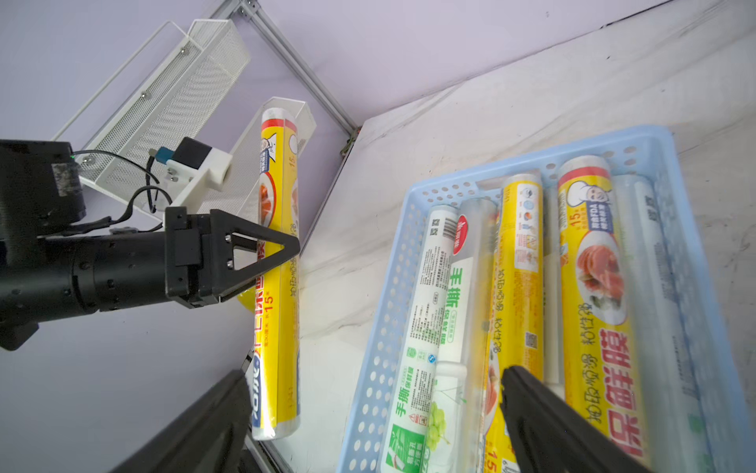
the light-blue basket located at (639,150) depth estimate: 9.1 in
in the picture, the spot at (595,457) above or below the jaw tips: below
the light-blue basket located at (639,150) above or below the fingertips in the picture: above
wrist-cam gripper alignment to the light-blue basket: right 9.1 in, up 1.7 in
